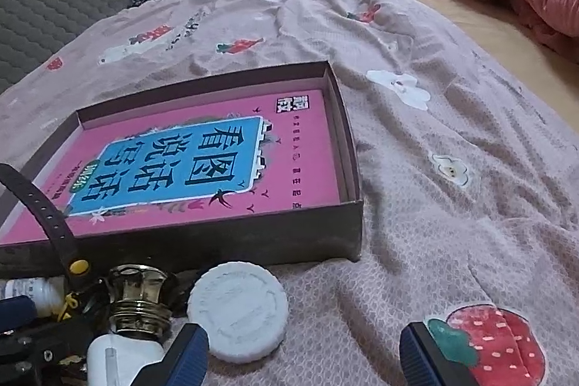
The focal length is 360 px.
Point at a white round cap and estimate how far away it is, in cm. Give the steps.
Position in the image: (237, 302)
Endpoints: (213, 268), (268, 354)
Span in the image = sqrt((268 - 213)^2 + (354 - 268)^2) = 102 px
True span ≈ 5.0 cm
Depth = focal length * true span / span in the image = 360 * 5.0 / 102 = 17.6 cm
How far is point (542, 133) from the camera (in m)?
0.280
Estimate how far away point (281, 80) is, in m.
0.346
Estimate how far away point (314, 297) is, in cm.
18.9
